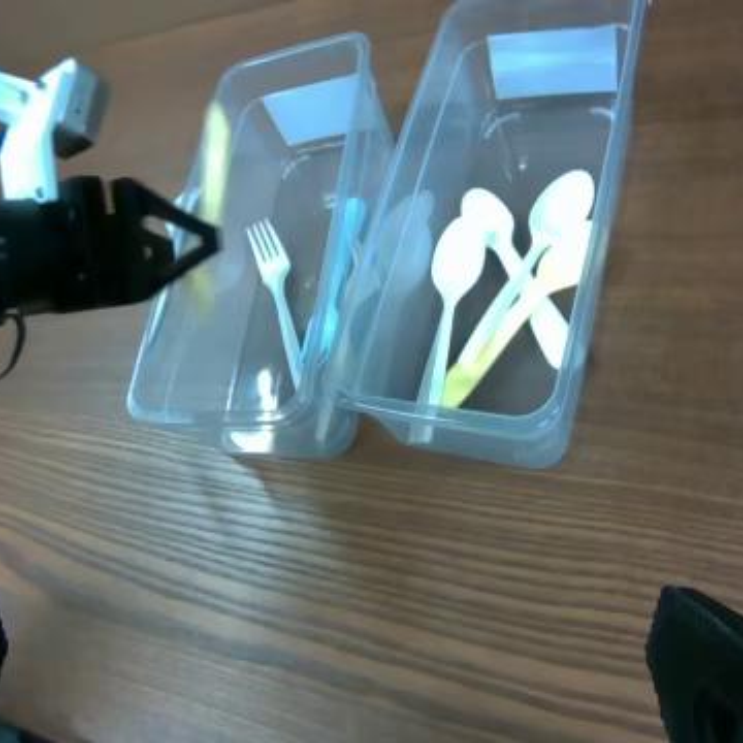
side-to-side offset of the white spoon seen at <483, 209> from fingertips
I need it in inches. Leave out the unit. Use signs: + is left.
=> -4.5
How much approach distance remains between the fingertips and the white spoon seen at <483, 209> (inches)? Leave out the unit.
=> 16.5
